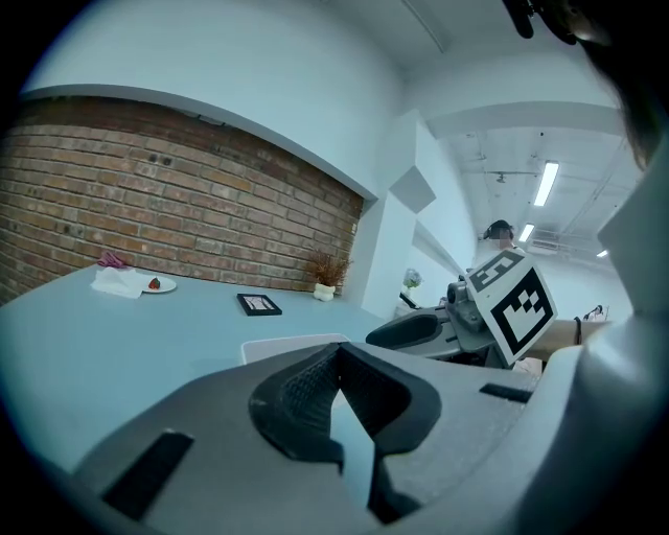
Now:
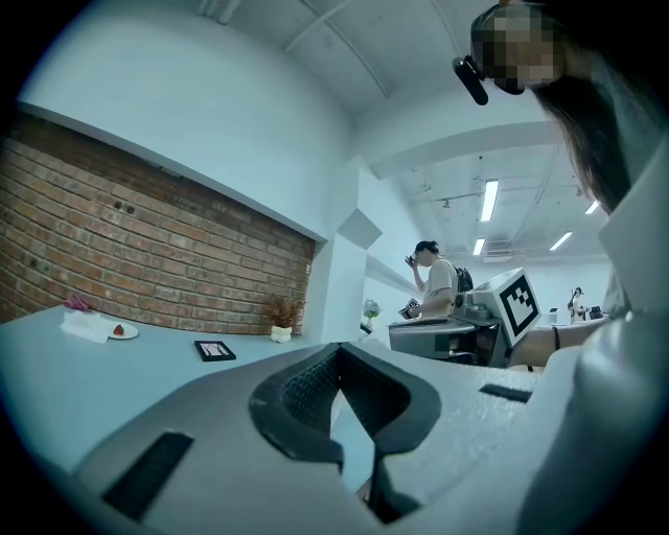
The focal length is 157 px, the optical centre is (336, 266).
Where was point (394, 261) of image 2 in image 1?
[441, 232]
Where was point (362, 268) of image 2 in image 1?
[410, 234]
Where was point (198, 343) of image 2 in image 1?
[241, 296]
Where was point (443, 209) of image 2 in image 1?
[496, 183]
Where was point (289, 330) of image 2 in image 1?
[332, 289]
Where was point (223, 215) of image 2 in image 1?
[268, 165]
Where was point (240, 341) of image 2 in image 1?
[284, 296]
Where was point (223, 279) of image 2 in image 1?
[268, 232]
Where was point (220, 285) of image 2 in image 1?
[264, 238]
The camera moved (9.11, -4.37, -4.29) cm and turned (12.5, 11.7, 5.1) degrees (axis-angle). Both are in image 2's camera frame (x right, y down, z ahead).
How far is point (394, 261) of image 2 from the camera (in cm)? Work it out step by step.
Match in image 1: (441, 232)
Lens distortion: too large to triangulate
Depth by eye ≈ 197.2 cm
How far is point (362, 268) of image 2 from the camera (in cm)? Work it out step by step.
Match in image 1: (410, 234)
Lens distortion: small
With the camera's turn undone = (410, 234) rotated by (-12.5, -11.7, -5.1) degrees = (371, 265)
Parallax in x = 371 - 362 = 9 px, too small to triangulate
Depth by eye ≈ 127.1 cm
